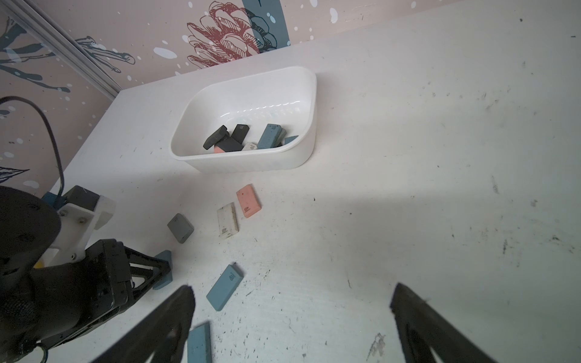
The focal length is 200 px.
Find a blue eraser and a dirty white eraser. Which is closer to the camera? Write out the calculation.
Blue eraser: pixel (227, 284), depth ≈ 25.7 cm
Dirty white eraser: pixel (227, 213), depth ≈ 30.7 cm
Comparison: 25.7 < 30.7
Closer to the camera: blue eraser
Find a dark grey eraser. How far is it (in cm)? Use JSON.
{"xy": [180, 226], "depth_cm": 32.2}
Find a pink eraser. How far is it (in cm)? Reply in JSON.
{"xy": [247, 197], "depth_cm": 31.0}
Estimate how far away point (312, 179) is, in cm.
30.1
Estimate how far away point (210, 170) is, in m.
0.348
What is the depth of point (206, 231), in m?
0.314
